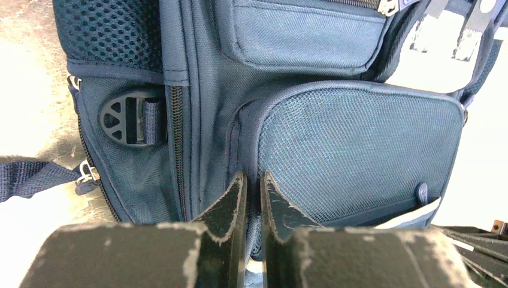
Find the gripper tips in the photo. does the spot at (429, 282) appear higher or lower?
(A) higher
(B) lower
B
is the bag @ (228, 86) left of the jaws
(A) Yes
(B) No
A
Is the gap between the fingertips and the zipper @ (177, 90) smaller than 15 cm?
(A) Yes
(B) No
A
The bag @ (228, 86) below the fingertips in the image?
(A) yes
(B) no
B
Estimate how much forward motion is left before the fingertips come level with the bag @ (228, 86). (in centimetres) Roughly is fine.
3 cm
